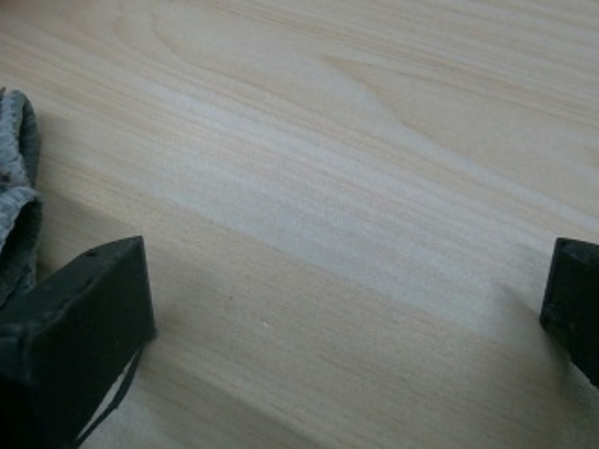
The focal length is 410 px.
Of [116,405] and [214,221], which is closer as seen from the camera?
[116,405]

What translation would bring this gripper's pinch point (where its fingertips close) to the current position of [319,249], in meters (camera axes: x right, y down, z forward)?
(-0.007, 0.000, -0.007)

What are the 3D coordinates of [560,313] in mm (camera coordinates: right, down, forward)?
(52, 18, 79)

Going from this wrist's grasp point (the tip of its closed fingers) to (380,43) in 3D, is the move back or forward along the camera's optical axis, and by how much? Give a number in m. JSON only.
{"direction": "forward", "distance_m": 0.027}

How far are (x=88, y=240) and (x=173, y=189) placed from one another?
2.5 centimetres

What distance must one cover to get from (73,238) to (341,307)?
2.86 inches

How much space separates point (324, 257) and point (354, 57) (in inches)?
2.87

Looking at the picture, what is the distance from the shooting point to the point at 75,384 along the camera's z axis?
0.201ft

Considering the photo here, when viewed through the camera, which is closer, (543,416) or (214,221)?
(543,416)

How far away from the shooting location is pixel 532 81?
12.9 cm

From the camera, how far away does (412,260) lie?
0.339ft

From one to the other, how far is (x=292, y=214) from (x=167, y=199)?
0.035m

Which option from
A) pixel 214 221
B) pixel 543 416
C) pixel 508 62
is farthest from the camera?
pixel 508 62

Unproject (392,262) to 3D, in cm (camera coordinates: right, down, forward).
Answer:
(2.4, 1.0, 10.3)

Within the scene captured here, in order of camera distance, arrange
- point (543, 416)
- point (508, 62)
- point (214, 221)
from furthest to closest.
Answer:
point (508, 62) → point (214, 221) → point (543, 416)

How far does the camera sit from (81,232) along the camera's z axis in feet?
0.360

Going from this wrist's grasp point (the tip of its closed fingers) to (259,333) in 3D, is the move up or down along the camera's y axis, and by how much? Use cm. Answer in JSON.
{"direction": "down", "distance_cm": 1.9}

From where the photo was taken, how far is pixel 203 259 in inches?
4.15

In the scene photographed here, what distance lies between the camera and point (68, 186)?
11.6 cm

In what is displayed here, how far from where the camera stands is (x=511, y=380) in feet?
0.295

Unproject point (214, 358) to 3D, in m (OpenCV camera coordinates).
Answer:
(-0.020, 0.031, 0.094)

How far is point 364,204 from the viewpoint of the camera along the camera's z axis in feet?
0.364

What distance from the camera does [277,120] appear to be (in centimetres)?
12.5

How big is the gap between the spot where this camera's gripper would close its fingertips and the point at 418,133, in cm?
4.2

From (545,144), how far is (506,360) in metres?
0.066
